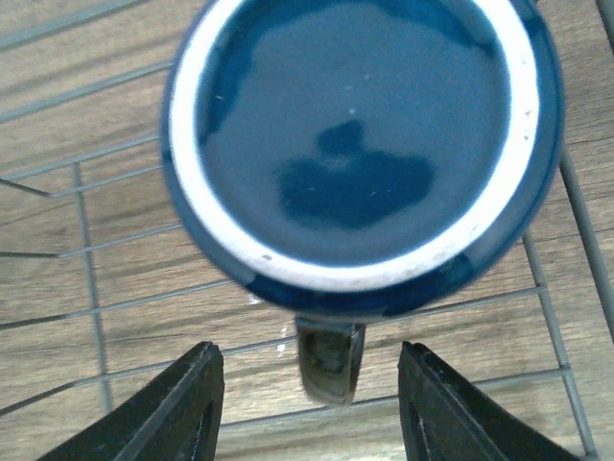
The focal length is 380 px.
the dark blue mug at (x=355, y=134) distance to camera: 7.3 centimetres
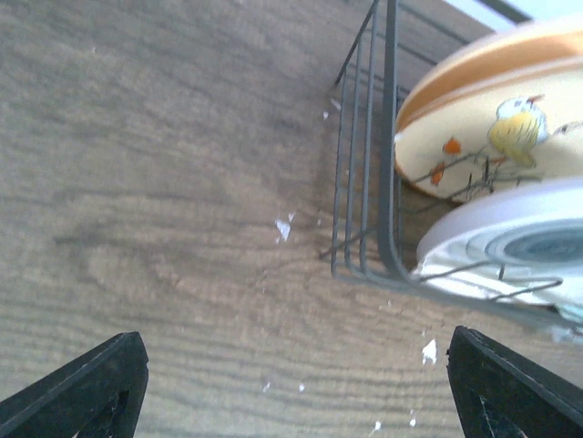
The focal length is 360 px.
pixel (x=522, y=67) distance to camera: 19.8 centimetres
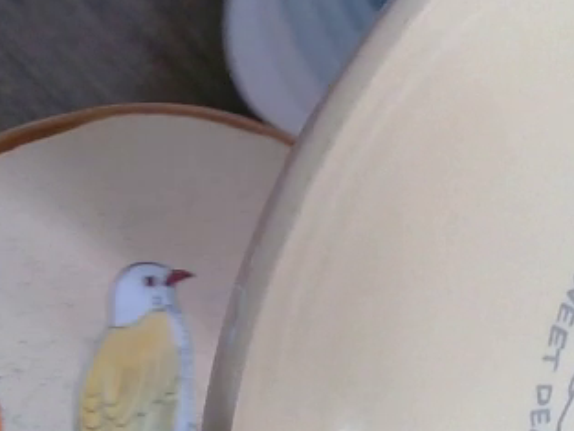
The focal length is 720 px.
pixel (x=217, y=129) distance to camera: 21.3 centimetres
